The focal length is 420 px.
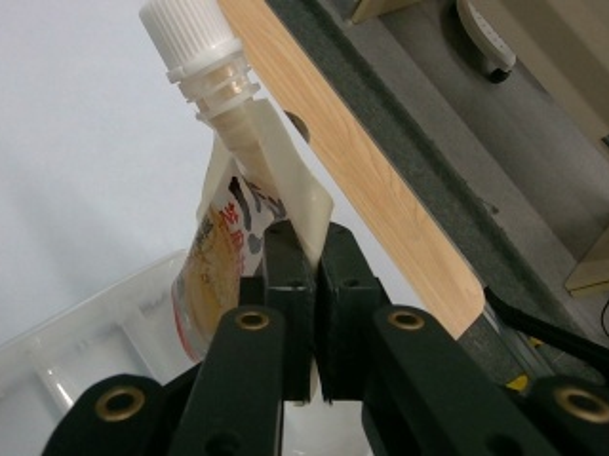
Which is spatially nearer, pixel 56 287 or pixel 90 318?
pixel 90 318

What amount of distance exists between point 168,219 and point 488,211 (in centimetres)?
127.9

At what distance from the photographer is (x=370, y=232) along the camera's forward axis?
0.365 m

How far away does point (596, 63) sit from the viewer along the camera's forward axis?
1.080 meters

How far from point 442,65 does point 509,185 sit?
50.6 cm

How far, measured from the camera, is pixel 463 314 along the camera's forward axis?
40.0cm

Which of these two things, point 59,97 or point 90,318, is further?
point 59,97

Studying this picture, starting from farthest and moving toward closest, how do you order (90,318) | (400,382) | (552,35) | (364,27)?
1. (364,27)
2. (552,35)
3. (90,318)
4. (400,382)

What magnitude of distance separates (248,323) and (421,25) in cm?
180.9

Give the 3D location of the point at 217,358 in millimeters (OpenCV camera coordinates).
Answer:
(-13, 19, 60)

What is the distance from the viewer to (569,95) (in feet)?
3.782

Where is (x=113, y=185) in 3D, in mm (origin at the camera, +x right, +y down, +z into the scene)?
(-137, -31, 285)

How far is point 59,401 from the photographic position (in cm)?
22.5

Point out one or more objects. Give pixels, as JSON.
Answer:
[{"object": "clear plastic bin", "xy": [69, 342]}, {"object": "spouted pouch", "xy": [233, 223]}]

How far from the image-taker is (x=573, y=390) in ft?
0.197

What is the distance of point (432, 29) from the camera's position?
5.400 feet

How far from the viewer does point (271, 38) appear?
434mm

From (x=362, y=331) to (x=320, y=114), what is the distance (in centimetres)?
36.8
